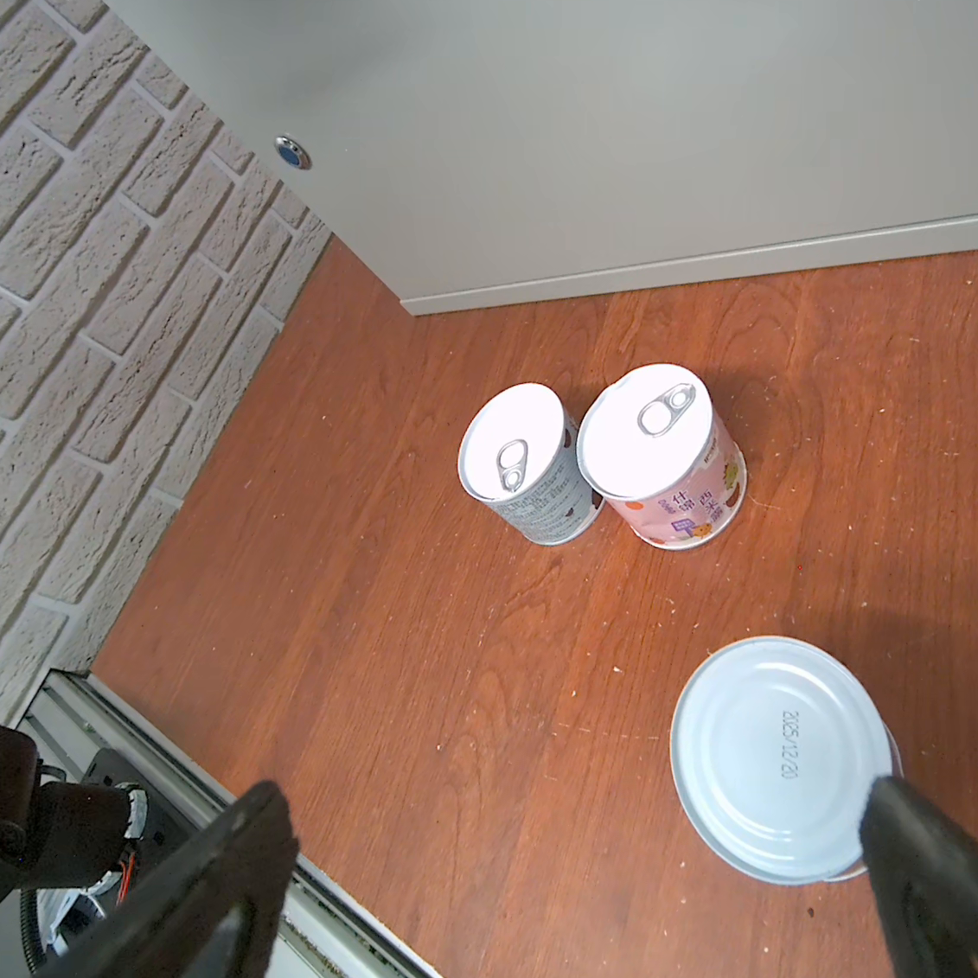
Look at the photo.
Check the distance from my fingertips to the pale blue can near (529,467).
246mm.
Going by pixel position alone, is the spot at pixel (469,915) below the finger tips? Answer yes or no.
Yes.
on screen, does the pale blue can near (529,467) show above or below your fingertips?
Above.
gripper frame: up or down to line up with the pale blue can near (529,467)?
Down.
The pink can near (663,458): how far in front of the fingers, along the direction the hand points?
198mm.
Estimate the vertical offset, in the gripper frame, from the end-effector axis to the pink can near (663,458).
Down 32mm.
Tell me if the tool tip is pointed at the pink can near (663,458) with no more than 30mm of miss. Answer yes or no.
No.
